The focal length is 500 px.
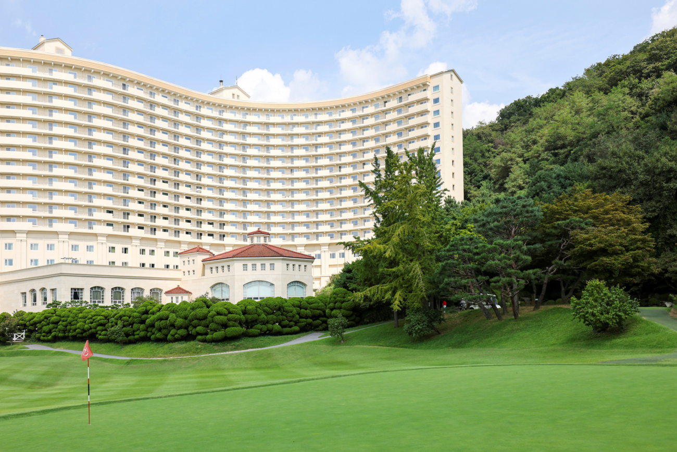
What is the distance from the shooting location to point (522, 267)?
38.4 meters

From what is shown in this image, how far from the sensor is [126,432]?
9930mm

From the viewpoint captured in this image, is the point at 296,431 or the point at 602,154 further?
the point at 602,154

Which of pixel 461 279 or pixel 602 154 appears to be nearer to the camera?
pixel 461 279

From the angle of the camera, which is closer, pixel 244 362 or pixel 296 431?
pixel 296 431

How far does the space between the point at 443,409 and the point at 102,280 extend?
6755cm

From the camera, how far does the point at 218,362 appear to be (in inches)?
1414

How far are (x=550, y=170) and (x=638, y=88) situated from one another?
24691 mm

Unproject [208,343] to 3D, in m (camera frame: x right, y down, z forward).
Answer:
(-11.62, 10.50, 44.44)

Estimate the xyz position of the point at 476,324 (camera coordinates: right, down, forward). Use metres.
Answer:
(10.44, 7.44, 37.66)

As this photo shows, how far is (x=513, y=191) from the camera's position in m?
74.9

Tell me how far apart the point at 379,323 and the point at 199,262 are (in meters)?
31.1

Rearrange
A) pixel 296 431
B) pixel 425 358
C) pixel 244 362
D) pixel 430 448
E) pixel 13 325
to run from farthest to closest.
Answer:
pixel 13 325 → pixel 244 362 → pixel 425 358 → pixel 296 431 → pixel 430 448

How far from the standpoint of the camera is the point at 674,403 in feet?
31.9

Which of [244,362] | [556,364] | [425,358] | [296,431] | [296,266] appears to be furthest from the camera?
[296,266]

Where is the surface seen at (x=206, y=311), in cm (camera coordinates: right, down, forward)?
(-1224, 794, 4606)

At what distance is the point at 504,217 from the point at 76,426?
32.1 meters

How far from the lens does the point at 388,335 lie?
42969mm

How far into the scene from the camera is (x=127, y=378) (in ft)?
88.8

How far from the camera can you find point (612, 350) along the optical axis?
79.6ft

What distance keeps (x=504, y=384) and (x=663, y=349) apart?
13.2 meters

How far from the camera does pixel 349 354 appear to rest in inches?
1411

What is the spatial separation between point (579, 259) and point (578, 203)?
14.6 ft
